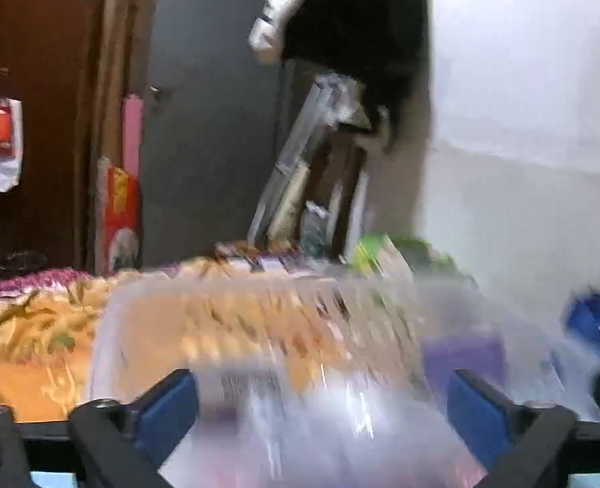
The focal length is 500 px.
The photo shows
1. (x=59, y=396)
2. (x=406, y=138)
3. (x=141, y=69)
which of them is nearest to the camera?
(x=59, y=396)

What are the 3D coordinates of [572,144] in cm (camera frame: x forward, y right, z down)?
(86.1, 53.2, -20.1)

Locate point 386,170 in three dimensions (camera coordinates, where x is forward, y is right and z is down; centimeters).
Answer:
(157.5, 27.6, -23.7)

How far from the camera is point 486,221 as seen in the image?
3.673 feet

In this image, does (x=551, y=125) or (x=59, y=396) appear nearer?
(x=59, y=396)

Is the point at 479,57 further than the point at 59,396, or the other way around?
the point at 479,57

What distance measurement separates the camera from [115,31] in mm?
2383

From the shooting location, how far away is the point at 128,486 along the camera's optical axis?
67mm

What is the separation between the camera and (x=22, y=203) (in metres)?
2.106

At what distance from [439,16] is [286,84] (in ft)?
5.077

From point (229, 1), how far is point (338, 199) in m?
1.468

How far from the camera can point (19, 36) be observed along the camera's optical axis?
1.904 meters

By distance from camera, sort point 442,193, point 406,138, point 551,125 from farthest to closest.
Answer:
point 406,138, point 442,193, point 551,125

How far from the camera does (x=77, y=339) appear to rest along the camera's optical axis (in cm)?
94.2

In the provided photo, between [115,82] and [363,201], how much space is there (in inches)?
62.32

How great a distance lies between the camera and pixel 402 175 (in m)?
1.495

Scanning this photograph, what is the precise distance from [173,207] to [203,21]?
1.034 metres

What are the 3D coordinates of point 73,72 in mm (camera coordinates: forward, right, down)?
(2043, -1051, -800)

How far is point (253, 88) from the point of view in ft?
8.762

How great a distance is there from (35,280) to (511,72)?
1.302m

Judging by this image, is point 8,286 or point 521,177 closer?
point 521,177

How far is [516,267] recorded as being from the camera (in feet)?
3.340

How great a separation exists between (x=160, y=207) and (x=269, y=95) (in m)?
0.868
